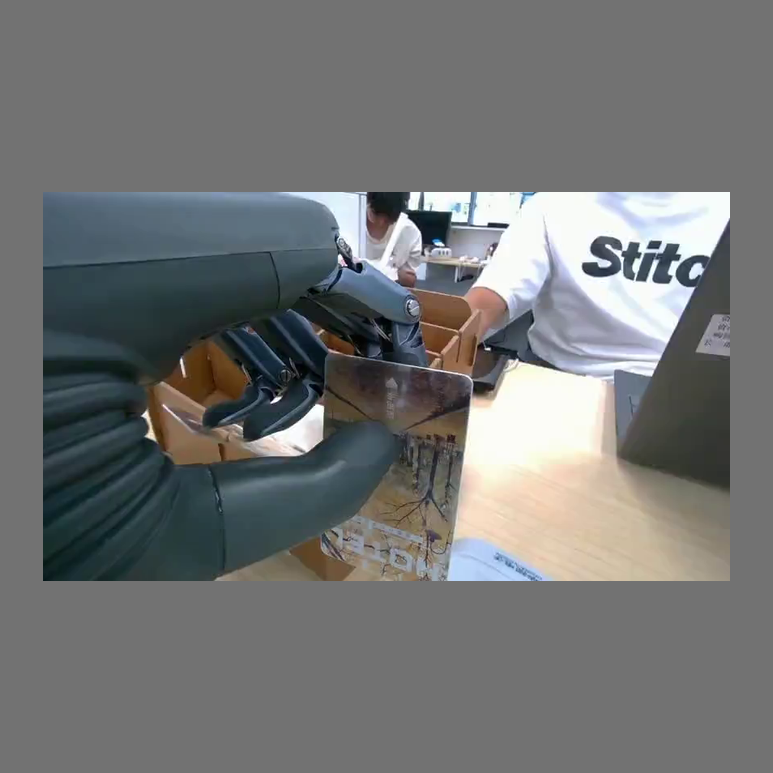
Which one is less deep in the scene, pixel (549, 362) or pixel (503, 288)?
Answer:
Pixel (503, 288).
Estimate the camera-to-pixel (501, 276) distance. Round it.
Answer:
Around 27 inches.
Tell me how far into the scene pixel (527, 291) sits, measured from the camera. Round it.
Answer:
Around 27 inches.
